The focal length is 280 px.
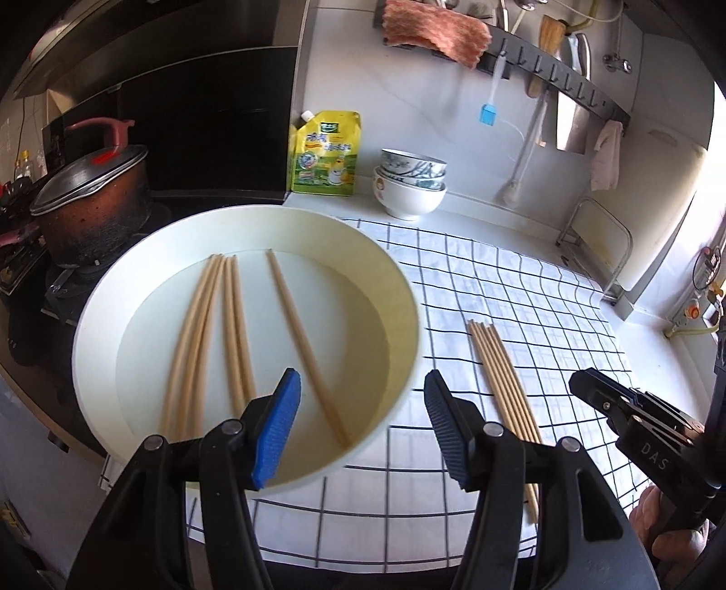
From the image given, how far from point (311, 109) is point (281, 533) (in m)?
0.620

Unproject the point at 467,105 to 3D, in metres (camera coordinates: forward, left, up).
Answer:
(0.417, -0.207, 0.391)

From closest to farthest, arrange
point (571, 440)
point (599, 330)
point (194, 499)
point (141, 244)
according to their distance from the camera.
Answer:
point (571, 440) < point (194, 499) < point (141, 244) < point (599, 330)

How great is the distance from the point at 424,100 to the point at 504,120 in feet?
0.568

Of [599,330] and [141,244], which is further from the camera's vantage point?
[599,330]

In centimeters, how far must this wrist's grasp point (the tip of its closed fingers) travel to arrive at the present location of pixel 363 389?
9.0

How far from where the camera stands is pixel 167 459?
0.185ft

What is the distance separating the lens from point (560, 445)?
6.1 cm

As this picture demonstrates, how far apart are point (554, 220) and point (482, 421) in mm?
700

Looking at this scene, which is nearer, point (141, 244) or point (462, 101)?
point (141, 244)

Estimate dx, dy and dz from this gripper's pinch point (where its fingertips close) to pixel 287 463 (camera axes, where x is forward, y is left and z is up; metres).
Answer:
(0.030, 0.050, -0.072)

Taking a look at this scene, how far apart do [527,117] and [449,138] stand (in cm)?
19.0

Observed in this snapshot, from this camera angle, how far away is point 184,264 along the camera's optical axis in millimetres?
274

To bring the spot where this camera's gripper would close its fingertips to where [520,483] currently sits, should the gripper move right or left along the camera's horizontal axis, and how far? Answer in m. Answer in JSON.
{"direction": "right", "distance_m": 0.039}

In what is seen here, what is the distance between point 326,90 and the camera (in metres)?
0.414

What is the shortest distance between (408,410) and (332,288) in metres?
0.145

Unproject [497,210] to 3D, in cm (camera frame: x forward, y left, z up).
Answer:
(55.9, -30.8, 21.6)

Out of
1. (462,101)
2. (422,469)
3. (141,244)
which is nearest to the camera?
(422,469)

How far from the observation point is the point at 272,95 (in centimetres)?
35.3

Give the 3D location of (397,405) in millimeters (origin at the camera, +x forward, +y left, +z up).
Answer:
(148, -19, -57)

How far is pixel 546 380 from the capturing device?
0.275 m

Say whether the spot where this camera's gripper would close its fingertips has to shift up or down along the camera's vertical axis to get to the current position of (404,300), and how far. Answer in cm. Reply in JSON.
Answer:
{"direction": "up", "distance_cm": 3.8}

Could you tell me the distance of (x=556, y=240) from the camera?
0.587 meters

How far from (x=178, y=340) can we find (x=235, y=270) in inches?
4.06

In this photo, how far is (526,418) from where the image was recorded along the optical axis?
0.230 meters

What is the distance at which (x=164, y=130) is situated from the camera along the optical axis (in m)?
0.369
